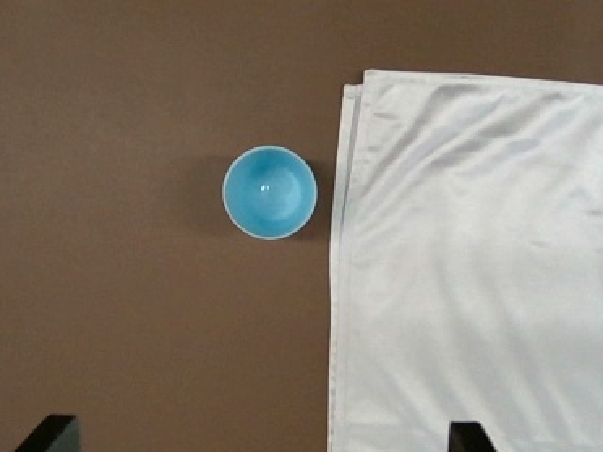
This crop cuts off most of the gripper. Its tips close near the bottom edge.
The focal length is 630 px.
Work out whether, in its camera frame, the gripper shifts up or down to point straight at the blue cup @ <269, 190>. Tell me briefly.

Direction: up.

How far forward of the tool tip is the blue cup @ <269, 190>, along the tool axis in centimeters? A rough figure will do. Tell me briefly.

About 43cm.

